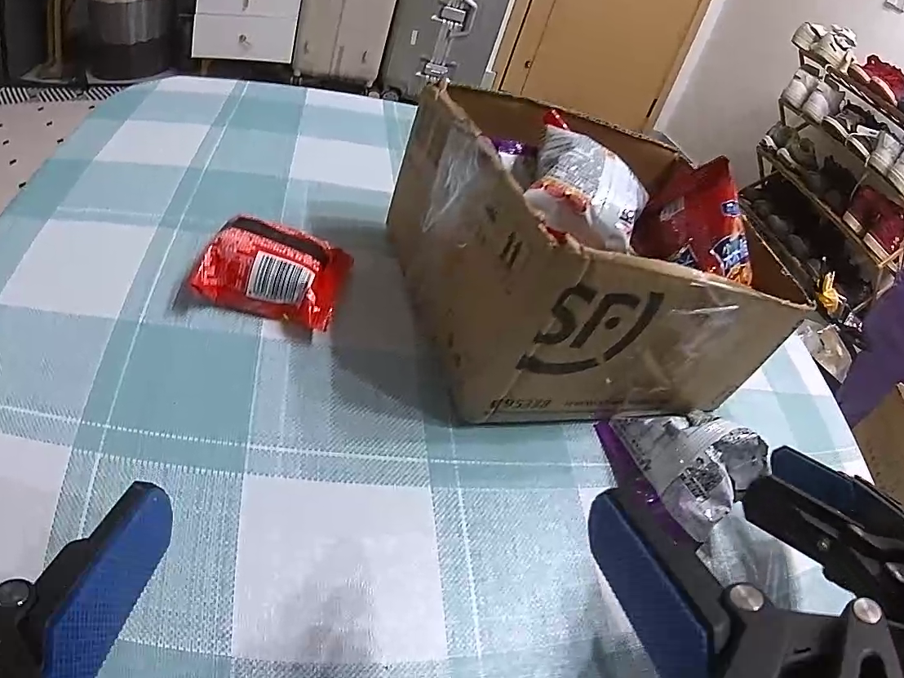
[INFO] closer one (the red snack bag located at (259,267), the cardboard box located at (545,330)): the cardboard box
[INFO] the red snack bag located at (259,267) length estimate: 7.7 cm
